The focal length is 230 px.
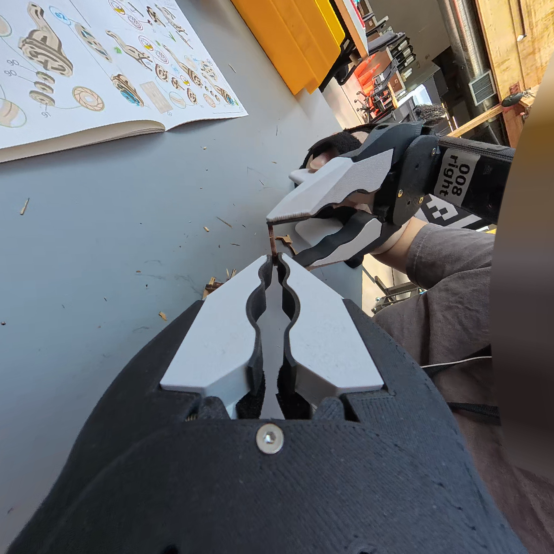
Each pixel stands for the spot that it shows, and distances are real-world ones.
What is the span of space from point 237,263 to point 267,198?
0.354ft

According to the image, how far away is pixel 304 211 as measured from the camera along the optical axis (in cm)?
14.4

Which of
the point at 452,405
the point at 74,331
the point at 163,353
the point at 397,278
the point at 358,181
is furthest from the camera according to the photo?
the point at 397,278

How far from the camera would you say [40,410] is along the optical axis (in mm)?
99

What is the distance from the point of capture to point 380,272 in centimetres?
284.2

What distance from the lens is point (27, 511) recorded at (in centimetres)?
8.9

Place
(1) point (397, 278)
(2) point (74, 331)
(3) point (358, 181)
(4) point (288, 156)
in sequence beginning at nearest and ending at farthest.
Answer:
(2) point (74, 331) → (3) point (358, 181) → (4) point (288, 156) → (1) point (397, 278)

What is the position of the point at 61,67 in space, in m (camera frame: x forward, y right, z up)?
(0.133, -0.123, 0.120)

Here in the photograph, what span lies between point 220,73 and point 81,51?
0.185m

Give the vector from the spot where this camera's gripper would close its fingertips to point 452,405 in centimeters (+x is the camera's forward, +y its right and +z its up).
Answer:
(8.9, 18.3, -14.8)

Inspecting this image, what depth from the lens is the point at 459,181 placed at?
0.601ft

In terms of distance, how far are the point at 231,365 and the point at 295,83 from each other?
0.533 meters

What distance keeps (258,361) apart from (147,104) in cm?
21.5

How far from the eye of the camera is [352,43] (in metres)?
1.290

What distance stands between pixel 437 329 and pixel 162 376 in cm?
33.2

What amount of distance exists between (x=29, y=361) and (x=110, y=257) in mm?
60

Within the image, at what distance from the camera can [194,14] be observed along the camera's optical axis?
0.931 ft

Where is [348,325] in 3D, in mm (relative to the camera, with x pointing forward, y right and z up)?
(83, 26, -17)

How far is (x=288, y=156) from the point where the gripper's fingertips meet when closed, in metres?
0.262

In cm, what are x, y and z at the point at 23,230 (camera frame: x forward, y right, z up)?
(11.3, -12.3, 2.3)

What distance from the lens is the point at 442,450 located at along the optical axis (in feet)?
0.169

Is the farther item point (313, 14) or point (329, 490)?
point (313, 14)

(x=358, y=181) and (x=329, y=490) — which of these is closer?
(x=329, y=490)

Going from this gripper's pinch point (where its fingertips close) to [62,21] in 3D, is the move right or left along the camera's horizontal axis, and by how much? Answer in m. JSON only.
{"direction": "left", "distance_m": 0.130}

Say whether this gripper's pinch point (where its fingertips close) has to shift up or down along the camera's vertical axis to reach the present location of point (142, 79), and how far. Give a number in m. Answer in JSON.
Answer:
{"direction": "up", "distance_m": 0.145}

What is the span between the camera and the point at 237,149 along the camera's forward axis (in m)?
0.262
